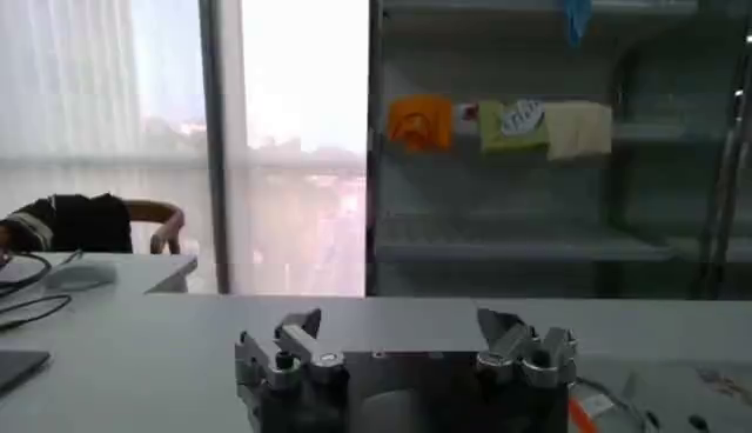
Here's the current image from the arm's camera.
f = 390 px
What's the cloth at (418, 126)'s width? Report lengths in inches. To fit around the cloth at (418, 126), the fingers should spread 7.0 in.
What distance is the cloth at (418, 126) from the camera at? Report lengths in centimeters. The cloth at (418, 126) has a depth from the camera of 107.4 cm.
